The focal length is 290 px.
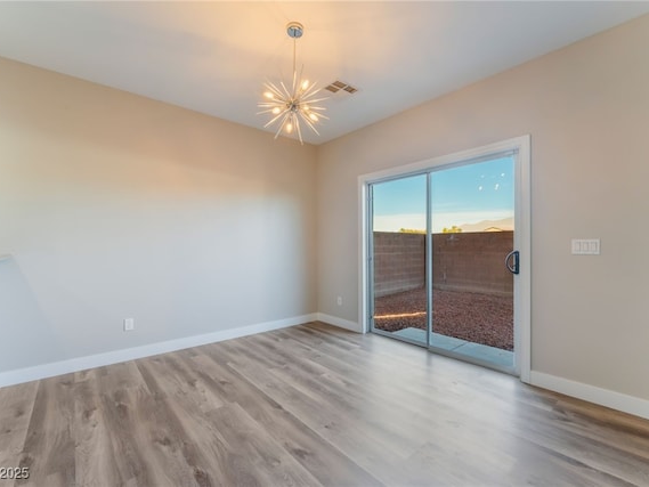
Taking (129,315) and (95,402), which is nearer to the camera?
(95,402)

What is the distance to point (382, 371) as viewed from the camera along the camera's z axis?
2.91 metres

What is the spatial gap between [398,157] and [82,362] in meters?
4.12

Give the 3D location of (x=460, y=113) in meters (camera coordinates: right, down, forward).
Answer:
(1.45, -1.39, 3.10)

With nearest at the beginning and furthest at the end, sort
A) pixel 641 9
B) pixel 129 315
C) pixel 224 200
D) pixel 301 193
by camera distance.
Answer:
1. pixel 641 9
2. pixel 129 315
3. pixel 224 200
4. pixel 301 193

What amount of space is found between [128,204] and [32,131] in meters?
0.96

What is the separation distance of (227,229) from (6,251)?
2022mm

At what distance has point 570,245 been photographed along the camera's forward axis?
7.89ft

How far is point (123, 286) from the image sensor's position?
3213 millimetres

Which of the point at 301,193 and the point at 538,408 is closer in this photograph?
the point at 538,408

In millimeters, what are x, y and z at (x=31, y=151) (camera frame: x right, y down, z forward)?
(-2710, -856, 2767)

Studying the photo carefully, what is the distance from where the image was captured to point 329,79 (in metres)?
2.94

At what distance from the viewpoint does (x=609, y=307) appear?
2220mm

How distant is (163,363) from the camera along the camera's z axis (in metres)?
3.15

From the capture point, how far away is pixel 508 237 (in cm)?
290

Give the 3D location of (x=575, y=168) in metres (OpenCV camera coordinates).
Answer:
(2.07, -0.62, 2.38)

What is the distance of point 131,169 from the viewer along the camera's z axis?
3260 millimetres

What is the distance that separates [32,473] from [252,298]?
8.69ft

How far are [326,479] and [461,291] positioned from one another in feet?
8.31

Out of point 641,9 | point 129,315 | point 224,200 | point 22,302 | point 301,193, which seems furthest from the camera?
point 301,193

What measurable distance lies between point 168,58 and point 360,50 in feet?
5.68

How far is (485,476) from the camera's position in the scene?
157 centimetres
